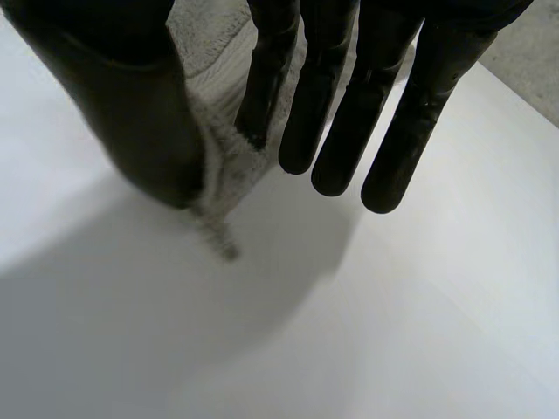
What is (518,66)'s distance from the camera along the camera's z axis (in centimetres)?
55.3

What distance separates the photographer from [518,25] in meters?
0.529

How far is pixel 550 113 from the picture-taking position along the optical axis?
1.839 ft

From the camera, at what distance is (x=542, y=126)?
1.719ft

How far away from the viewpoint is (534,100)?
1.851 ft

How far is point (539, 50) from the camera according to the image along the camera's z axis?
0.530 metres
